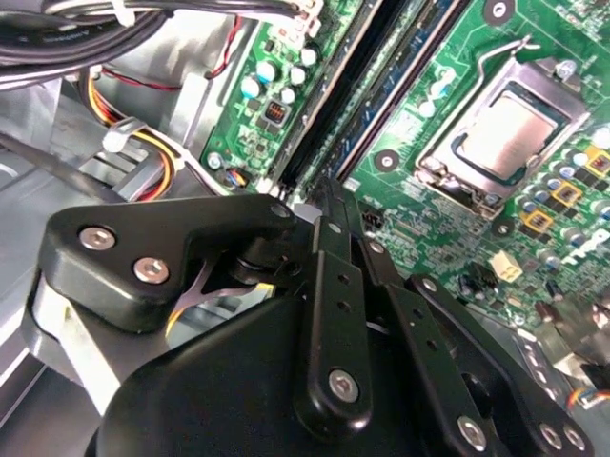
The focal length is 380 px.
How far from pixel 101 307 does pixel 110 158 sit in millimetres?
153

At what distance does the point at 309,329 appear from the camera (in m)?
0.076

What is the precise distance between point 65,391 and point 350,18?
0.688 feet

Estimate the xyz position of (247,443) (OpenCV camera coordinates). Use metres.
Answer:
(-0.008, 0.033, 0.056)

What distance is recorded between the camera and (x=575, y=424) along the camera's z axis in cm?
8.8

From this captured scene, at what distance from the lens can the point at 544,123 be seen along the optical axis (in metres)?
0.164

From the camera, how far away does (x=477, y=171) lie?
0.179 m

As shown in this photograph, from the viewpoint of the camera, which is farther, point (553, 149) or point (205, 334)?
point (553, 149)

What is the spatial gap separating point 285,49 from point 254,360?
13.0 cm

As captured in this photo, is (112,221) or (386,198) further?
(386,198)

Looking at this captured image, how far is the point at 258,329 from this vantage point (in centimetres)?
7.7

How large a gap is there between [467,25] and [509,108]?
3.9 cm

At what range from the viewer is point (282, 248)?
11.4cm

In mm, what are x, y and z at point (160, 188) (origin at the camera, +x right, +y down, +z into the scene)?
(-65, -17, 171)

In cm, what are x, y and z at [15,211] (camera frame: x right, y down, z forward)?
(-9.1, -0.4, 11.7)

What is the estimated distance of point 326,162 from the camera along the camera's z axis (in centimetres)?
18.6

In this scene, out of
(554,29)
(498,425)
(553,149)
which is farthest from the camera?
(553,149)

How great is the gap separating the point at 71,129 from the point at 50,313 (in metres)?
0.116

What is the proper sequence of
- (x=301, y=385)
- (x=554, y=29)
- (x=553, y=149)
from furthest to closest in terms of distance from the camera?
(x=553, y=149) → (x=554, y=29) → (x=301, y=385)

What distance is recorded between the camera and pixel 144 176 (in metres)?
0.161

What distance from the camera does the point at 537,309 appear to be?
0.738 feet

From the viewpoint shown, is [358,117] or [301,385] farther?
[358,117]
